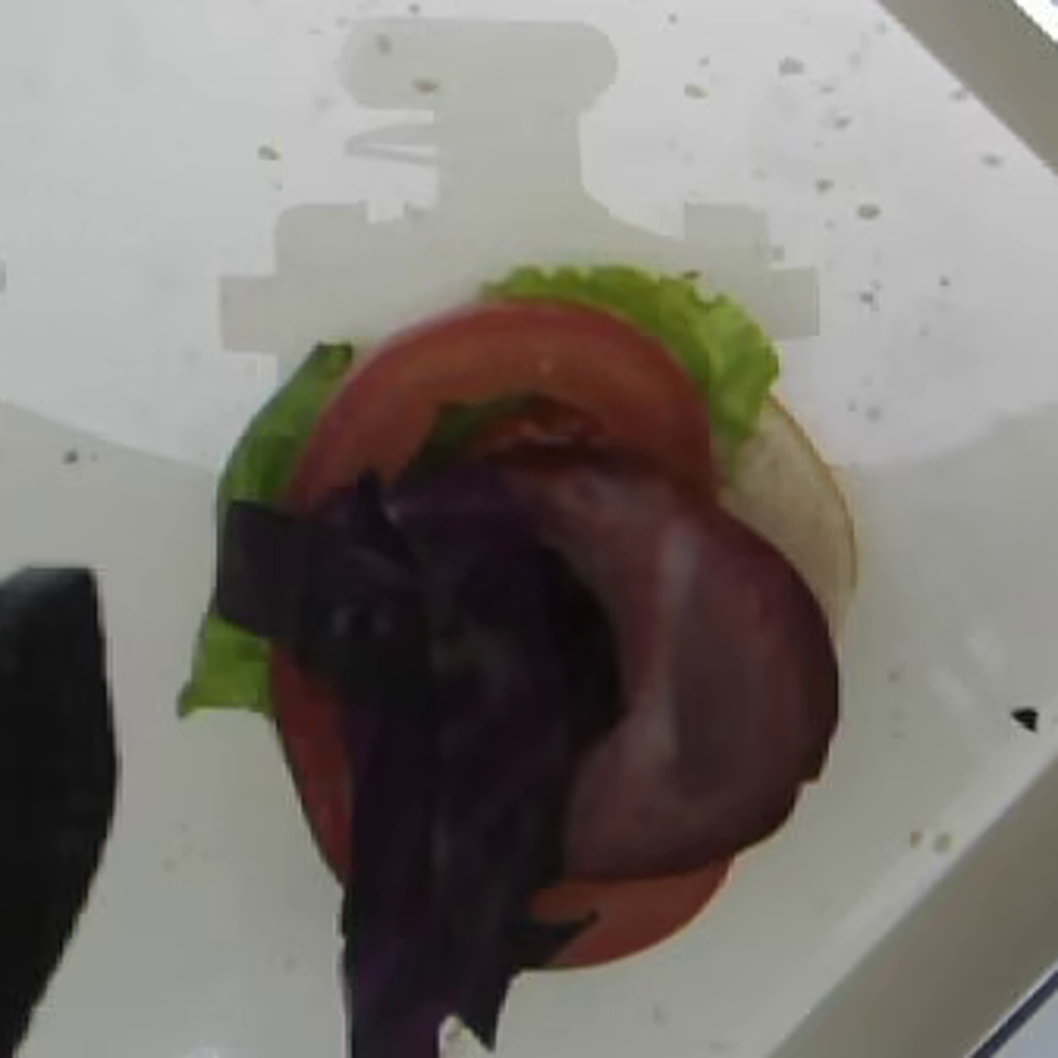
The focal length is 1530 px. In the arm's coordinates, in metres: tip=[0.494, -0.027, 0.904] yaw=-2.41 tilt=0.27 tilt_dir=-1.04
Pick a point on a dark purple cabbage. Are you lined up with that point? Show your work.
Dark purple cabbage: at (415, 598)
Spot straight below the gripper: (582, 463)
Error right in the picture ≈ -0.021 m
Error up in the picture ≈ -0.012 m
Picture right, in the arm's axes = (cos(yaw), sin(yaw)) = (cos(-2.41), sin(-2.41)) = (-0.744, -0.668)
Picture up, in the arm's axes = (-sin(yaw), cos(yaw)) = (0.668, -0.744)
Move = error right × picture right + error up × picture up = -0.021 × (-0.744, -0.668) + (-0.012) × (0.668, -0.744) = (0.008, 0.023) m
Target = tip + move = (0.494, -0.027) + (0.008, 0.023) = (0.502, -0.004) m
Length of the move = √(0.008² + 0.023²) = 0.024 m
Lined up (within 0.02 m)? 0.024 ≥ 0.02, so no
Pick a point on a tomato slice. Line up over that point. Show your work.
Tomato slice: at (579, 356)
Spot straight below the gripper: (582, 463)
Error right in the picture ≈ -0.001 m
Error up in the picture ≈ 0.013 m
Picture right, in the arm's axes = (cos(yaw), sin(yaw)) = (cos(-2.41), sin(-2.41)) = (-0.744, -0.668)
Picture up, in the arm's axes = (-sin(yaw), cos(yaw)) = (0.668, -0.744)
Move = error right × picture right + error up × picture up = -0.001 × (-0.744, -0.668) + 0.013 × (0.668, -0.744) = (0.009, -0.009) m
Target = tip + move = (0.494, -0.027) + (0.009, -0.009) = (0.503, -0.036) m
Length of the move = √(0.009² + (-0.009)²) = 0.013 m
Lined up before moving (within 0.02 m)? 0.013 < 0.02, so yes
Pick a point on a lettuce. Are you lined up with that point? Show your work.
Lettuce: at (711, 337)
Spot straight below the gripper: (582, 463)
Error right in the picture ≈ 0.018 m
Error up in the picture ≈ 0.014 m
Picture right, in the arm's axes = (cos(yaw), sin(yaw)) = (cos(-2.41), sin(-2.41)) = (-0.744, -0.668)
Picture up, in the arm's axes = (-sin(yaw), cos(yaw)) = (0.668, -0.744)
Move = error right × picture right + error up × picture up = 0.018 × (-0.744, -0.668) + 0.014 × (0.668, -0.744) = (-0.004, -0.022) m
Target = tip + move = (0.494, -0.027) + (-0.004, -0.022) = (0.490, -0.049) m
Length of the move = √((-0.004)² + (-0.022)²) = 0.022 m
Lined up (within 0.02 m)? 0.022 ≥ 0.02, so no
